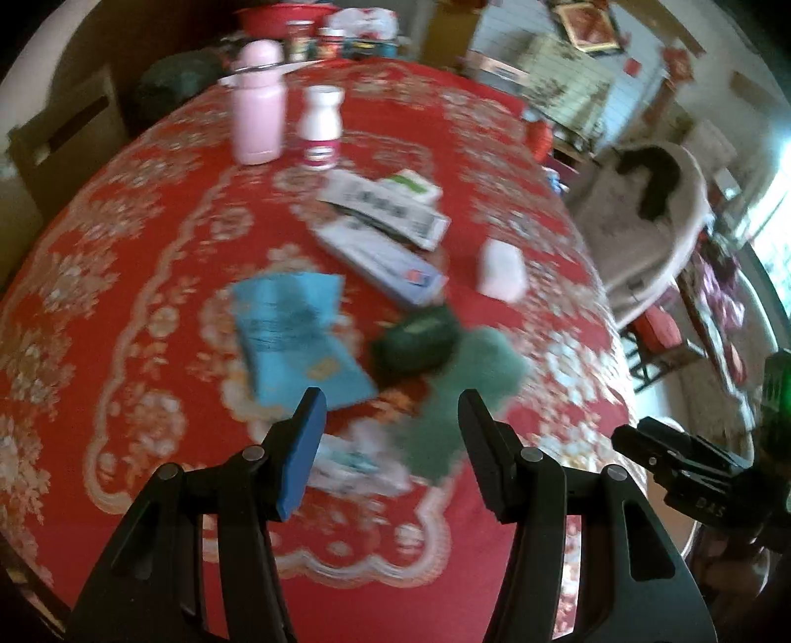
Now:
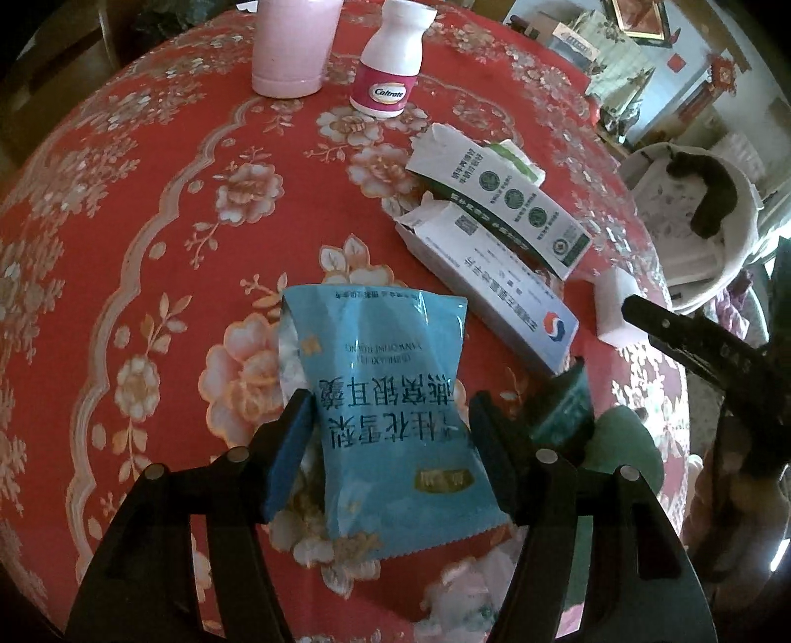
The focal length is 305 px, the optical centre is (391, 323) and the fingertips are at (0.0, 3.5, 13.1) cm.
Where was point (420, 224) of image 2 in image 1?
[323, 229]
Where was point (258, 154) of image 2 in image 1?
[238, 201]
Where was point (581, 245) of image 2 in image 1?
[435, 224]
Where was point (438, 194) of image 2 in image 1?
[341, 212]
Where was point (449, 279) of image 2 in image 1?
[342, 257]
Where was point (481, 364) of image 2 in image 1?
[365, 306]
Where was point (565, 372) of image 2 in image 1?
[429, 305]
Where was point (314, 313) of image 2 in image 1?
[249, 288]
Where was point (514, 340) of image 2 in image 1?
[388, 290]
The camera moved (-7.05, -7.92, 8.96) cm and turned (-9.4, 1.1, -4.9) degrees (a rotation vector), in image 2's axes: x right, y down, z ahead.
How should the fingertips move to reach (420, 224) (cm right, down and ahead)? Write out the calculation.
Same point in image 1: (323, 229)
Lens distortion: small
With the camera's turn undone = (323, 229) rotated by (9.4, -1.1, 4.9) degrees = (323, 164)
Shift in x = 323 − 420 = -97 px
Pixels from centre = 323 − 391 = -68 px
Depth = (focal length × move right − pixels from centre × move ahead) / shift = (305 × (-7.05) − (-68) × 8.96) / (-97) = (-2150.25 − (-609.28)) / (-97) = -1540.97 / (-97) = 15.9 cm
Right of the camera ≈ 1.6 cm
Down from the camera ≈ -5.3 cm
Offset = (right, down, depth) − fingertips = (1.6, -5.3, 15.9) − (0.0, 3.5, 13.1) = (1.6, -8.8, 2.8) cm
Is that point where the fingertips would close? no
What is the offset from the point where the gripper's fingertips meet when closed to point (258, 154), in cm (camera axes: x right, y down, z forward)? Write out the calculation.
Same point in image 1: (238, 201)
Lens distortion: too large to triangulate
Depth ≈ 16.7 cm
Right of the camera ≈ -8.8 cm
Down from the camera ≈ -11.3 cm
Offset = (right, down, depth) − fingertips = (-8.8, -11.3, 16.7) − (0.0, 3.5, 13.1) = (-8.8, -14.8, 3.6) cm
Is that point where the fingertips would close? no
